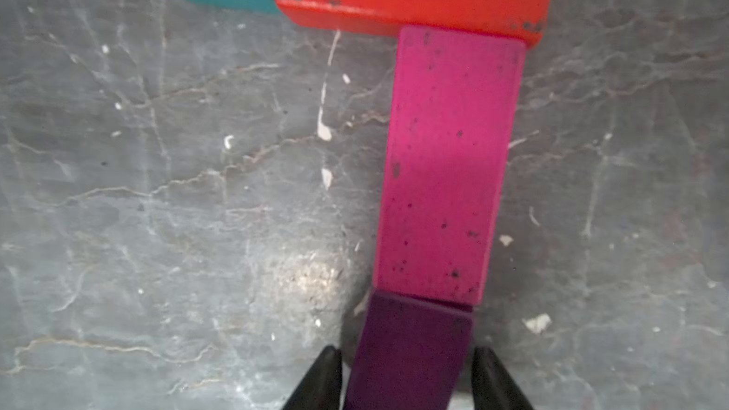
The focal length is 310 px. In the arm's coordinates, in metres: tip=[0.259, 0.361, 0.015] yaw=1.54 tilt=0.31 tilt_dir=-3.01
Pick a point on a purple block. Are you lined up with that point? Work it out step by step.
Purple block: pixel (405, 366)
Spot straight below the gripper: (413, 360)
Gap right in the picture ≈ -0.001 m
Gap up in the picture ≈ 0.006 m
Picture right, in the arm's axes = (cos(yaw), sin(yaw)) = (cos(1.54), sin(1.54)) = (0.031, 1.000)
Picture up, in the arm's axes = (-sin(yaw), cos(yaw)) = (-1.000, 0.031)
Move = gap right * picture right + gap up * picture up = -0.001 * (0.031, 1.000) + 0.006 * (-1.000, 0.031) = (-0.006, -0.001) m
New position = tip + move = (0.259, 0.361) + (-0.006, -0.001) = (0.253, 0.360) m
Length of the move = sqrt((-0.006)^2 + (-0.001)^2) = 0.006 m
Lined up (within 0.02 m)? 0.006 < 0.02, so yes
